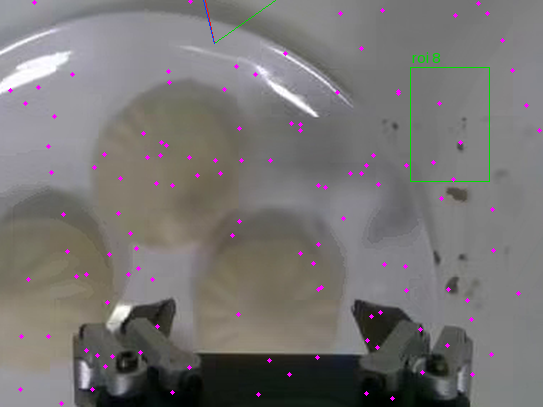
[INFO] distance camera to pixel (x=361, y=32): 286 mm
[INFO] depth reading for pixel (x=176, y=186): 263 mm
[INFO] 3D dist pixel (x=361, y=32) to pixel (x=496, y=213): 140 mm
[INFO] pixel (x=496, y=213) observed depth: 297 mm
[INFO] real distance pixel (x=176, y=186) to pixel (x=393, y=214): 124 mm
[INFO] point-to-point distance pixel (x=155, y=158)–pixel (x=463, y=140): 188 mm
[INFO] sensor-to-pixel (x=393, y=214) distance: 268 mm
